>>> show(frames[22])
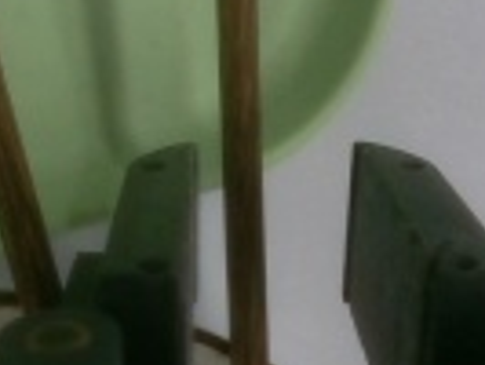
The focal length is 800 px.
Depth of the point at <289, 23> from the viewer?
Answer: 13.2 cm
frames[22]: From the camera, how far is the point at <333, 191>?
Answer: 14.5 cm
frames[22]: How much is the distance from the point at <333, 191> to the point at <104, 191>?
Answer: 4.8 cm
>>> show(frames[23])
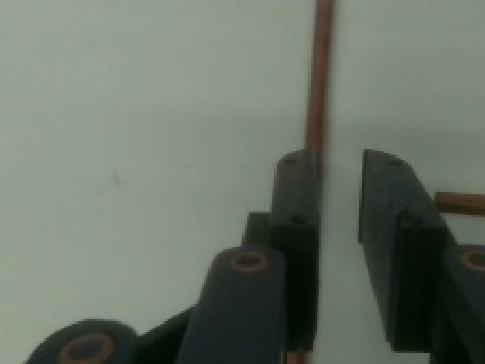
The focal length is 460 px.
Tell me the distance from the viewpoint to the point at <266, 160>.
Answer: 14.4 cm
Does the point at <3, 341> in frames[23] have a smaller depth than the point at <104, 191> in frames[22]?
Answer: no
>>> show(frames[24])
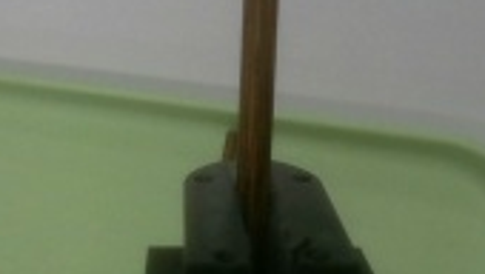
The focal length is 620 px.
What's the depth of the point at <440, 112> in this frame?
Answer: 19.6 cm
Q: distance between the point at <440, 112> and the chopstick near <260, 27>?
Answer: 11.9 cm
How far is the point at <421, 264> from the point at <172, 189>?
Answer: 8.6 cm
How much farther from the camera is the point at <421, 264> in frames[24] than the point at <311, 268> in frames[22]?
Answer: 4.5 cm
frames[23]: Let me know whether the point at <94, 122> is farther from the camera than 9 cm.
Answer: yes
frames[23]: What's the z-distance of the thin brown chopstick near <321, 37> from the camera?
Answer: 13.2 cm
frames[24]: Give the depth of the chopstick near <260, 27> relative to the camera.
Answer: 9.3 cm
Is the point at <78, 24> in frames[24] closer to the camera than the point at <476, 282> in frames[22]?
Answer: no
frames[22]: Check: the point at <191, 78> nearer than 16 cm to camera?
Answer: yes
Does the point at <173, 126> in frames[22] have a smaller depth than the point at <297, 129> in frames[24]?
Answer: yes
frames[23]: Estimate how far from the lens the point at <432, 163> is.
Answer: 12.1 cm
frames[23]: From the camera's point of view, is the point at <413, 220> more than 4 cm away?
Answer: yes
